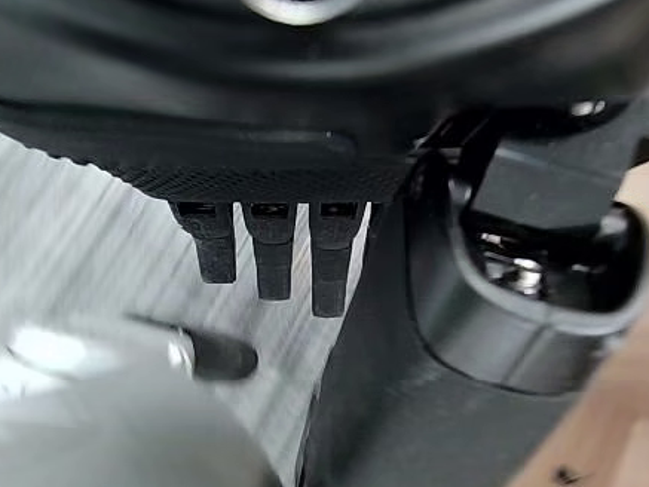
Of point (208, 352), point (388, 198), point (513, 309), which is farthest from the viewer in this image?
point (208, 352)

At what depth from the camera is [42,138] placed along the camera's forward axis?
0.065m

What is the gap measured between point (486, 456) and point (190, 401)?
89 millimetres

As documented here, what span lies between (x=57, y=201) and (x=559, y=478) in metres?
0.740

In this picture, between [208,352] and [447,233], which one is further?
[208,352]

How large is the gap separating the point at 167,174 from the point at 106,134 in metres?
0.021

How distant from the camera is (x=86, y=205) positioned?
1.786 ft

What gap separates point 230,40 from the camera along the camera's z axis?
51mm

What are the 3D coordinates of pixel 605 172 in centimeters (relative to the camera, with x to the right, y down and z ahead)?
(3.3, -0.8, 5.5)

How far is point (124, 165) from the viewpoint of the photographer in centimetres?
7.4

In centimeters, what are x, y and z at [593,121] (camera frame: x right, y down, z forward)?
(3.2, -1.4, 5.6)

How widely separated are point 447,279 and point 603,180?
21 millimetres

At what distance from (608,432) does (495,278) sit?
740 millimetres

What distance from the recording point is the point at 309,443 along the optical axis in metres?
0.095

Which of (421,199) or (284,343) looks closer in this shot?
(421,199)

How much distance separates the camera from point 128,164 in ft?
0.241

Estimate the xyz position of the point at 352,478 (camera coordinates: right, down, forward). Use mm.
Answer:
(5, 43, 80)

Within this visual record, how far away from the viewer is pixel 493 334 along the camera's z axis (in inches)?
2.15

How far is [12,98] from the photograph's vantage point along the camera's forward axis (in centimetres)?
5.7

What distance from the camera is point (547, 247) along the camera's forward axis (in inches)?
2.36

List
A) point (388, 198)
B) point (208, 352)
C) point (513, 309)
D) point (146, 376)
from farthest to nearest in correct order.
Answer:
point (208, 352) → point (146, 376) → point (388, 198) → point (513, 309)

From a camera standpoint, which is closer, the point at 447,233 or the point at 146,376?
the point at 447,233

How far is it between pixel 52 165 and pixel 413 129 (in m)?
0.594
